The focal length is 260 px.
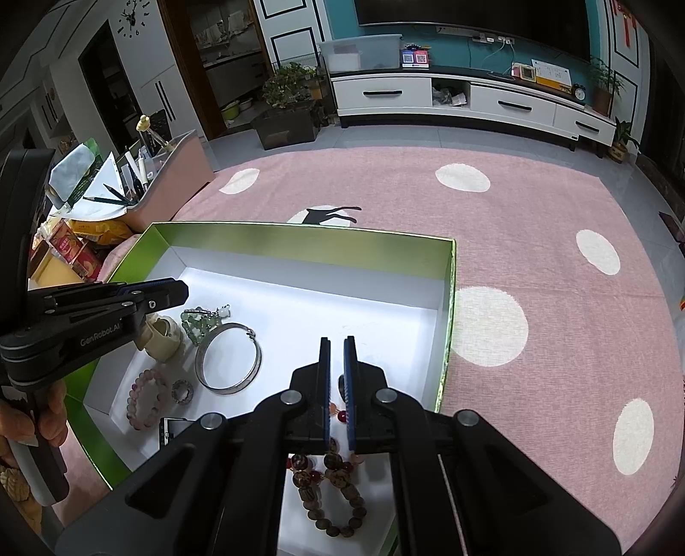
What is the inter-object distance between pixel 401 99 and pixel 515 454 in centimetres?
170.7

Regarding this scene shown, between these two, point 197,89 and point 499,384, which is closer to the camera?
point 499,384

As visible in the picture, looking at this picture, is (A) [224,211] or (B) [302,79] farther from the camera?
(B) [302,79]

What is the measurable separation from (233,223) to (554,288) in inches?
10.65

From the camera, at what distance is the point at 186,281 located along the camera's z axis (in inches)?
10.08

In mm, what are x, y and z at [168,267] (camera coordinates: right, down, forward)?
(-187, -11, 246)

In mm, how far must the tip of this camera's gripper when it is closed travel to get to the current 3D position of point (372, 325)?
65

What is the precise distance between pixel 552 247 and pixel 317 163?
0.323 metres

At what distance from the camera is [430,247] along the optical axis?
141mm

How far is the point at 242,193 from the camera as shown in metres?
0.351

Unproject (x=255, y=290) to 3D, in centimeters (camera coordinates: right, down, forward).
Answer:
(-7.5, 1.1, 22.9)

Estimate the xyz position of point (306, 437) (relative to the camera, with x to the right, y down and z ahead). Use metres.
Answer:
(-0.009, 0.046, 0.066)

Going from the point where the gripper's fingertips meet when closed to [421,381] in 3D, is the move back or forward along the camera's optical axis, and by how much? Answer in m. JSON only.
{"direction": "forward", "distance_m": 0.028}

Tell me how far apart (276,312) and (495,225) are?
8.91 inches

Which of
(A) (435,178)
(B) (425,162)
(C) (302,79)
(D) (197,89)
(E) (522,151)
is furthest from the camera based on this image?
(D) (197,89)

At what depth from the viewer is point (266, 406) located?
7.3cm

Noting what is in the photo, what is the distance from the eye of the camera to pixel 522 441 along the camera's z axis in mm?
114

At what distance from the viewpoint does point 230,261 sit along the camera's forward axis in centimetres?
22.3

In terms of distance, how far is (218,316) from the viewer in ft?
0.713

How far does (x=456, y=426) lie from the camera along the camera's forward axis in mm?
62

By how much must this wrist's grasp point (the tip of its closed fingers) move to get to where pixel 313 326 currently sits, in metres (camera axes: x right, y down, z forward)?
(-0.021, 0.001, 0.068)

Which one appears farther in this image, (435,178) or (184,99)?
(184,99)

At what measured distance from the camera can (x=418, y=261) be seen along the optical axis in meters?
0.152

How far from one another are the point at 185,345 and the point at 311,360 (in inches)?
4.84

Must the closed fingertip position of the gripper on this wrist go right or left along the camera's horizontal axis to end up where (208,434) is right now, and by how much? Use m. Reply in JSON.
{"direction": "left", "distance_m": 0.038}

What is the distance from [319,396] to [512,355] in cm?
15.0

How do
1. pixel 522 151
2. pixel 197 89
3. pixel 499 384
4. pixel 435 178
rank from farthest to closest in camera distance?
pixel 197 89 > pixel 522 151 > pixel 435 178 > pixel 499 384
